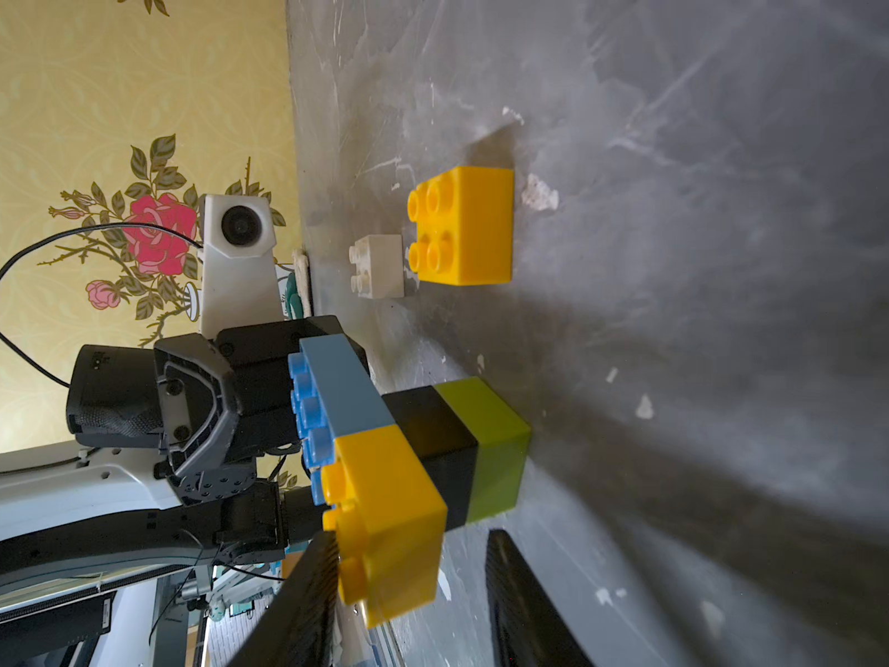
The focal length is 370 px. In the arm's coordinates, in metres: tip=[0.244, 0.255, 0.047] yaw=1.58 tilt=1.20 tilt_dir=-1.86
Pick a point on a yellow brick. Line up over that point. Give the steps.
Yellow brick: pixel (391, 507)
Going straight down, the gripper lands at: (546, 508)
Offset right in the picture ≈ 0.007 m, after correcting for the viewing angle (in raw pixels, the point is left of the landing spot)
Offset up in the picture ≈ 0.017 m
Picture right, in the arm's axes = (cos(yaw), sin(yaw)) = (cos(1.58), sin(1.58)) = (-0.009, 1.000)
Picture up, in the arm's axes = (-sin(yaw), cos(yaw)) = (-1.000, -0.009)
Move = offset right · picture right + offset up · picture up = 0.007 · (-0.009, 1.000) + 0.017 · (-1.000, -0.009) = (-0.017, 0.007) m
Target = tip + move = (0.244, 0.255) + (-0.017, 0.007) = (0.227, 0.262) m
Length of the move = √((-0.017)² + 0.007²) = 0.018 m
Lined up to begin with (within 0.02 m)? 0.018 < 0.02, so yes
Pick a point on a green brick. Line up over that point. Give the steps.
Green brick: pixel (494, 451)
Going straight down, the gripper lands at: (546, 508)
Offset right in the picture ≈ -0.008 m
Offset up in the picture ≈ 0.016 m
Picture right, in the arm's axes = (cos(yaw), sin(yaw)) = (cos(1.58), sin(1.58)) = (-0.009, 1.000)
Picture up, in the arm's axes = (-sin(yaw), cos(yaw)) = (-1.000, -0.009)
Move = offset right · picture right + offset up · picture up = -0.008 · (-0.009, 1.000) + 0.016 · (-1.000, -0.009) = (-0.016, -0.008) m
Target = tip + move = (0.244, 0.255) + (-0.016, -0.008) = (0.228, 0.247) m
Length of the move = √((-0.016)² + (-0.008)²) = 0.018 m
Lined up to begin with (within 0.02 m)? 0.018 < 0.02, so yes
